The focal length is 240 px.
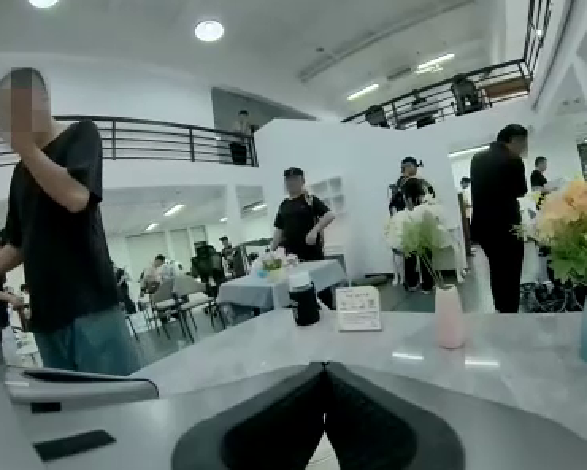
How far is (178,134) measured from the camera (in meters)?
4.434

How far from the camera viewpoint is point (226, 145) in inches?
203.93

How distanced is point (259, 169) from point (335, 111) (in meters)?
3.574

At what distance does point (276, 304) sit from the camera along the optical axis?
142.7 centimetres

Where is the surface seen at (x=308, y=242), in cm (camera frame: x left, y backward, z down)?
(-13.5, -215.9, 6.5)

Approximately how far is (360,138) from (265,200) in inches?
92.78

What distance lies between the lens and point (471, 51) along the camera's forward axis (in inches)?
159.19

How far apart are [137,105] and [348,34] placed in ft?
16.415

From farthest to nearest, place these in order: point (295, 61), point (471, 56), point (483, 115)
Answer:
point (295, 61) > point (471, 56) > point (483, 115)

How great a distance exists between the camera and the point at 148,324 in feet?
12.297

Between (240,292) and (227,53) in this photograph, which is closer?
(240,292)

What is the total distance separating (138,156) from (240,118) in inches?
102.00

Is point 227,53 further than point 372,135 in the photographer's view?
Yes

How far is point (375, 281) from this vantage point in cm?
367.1

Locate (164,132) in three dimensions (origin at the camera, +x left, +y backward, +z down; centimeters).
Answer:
(249.2, -423.4, -194.8)

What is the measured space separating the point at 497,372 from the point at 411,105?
574.3 cm

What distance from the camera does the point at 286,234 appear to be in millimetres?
2286

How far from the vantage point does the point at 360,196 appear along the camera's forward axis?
383.7 cm

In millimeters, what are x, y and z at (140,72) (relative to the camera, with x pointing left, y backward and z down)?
(3107, -3972, -3214)

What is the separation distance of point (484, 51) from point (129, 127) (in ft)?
25.534

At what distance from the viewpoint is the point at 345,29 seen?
4.736 metres

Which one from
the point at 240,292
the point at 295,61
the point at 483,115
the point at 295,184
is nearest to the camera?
the point at 240,292
